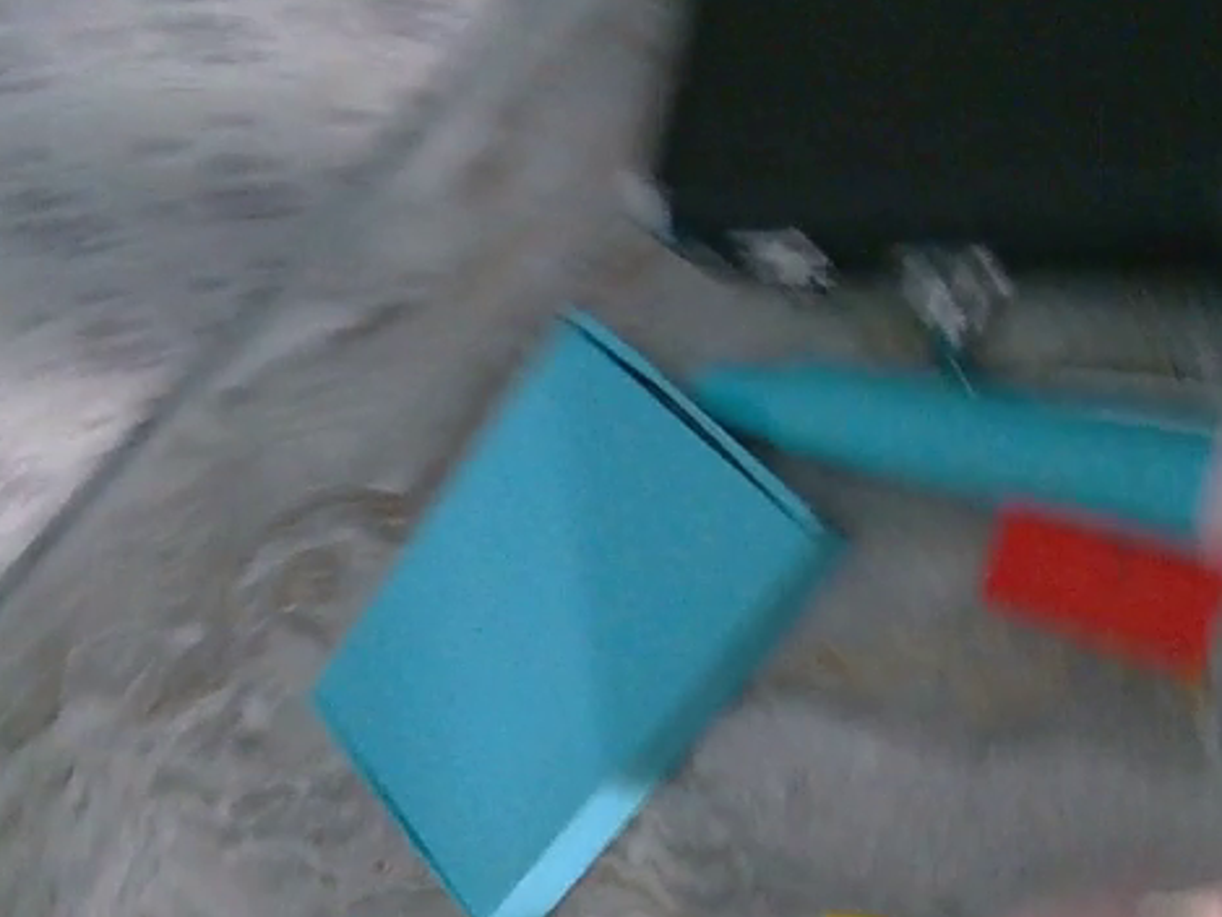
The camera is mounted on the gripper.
Input: If this photo were mirrored left to right, would the red block at (x=1134, y=597) end up on the right half?
Output: no
Input: If I'm setting the red block at (x=1134, y=597) down, will it need more room than the blue box at (x=595, y=584)?
Output: no
